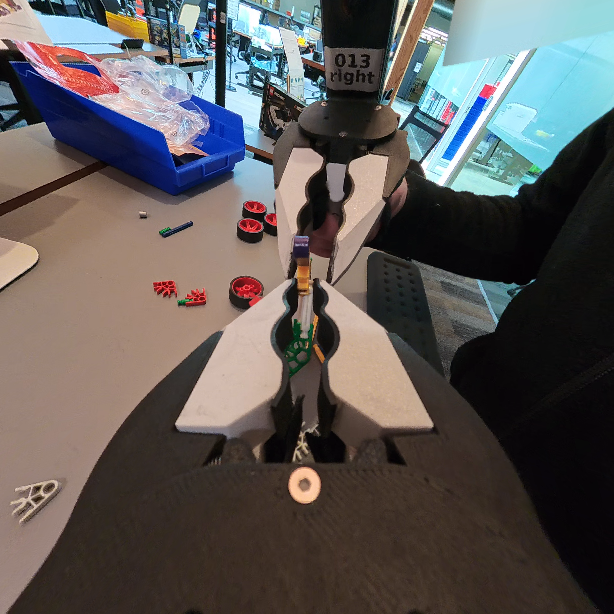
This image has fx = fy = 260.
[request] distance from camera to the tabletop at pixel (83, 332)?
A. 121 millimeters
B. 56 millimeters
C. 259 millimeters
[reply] C
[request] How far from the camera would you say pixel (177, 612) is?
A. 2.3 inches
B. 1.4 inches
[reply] B
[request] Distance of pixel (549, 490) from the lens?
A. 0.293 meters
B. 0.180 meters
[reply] B
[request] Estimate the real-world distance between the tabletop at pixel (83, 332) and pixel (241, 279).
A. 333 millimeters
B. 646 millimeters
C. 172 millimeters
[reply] C
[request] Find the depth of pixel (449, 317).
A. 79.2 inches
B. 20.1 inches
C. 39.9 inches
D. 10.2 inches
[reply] A
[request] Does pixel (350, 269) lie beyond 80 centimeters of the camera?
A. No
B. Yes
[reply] A
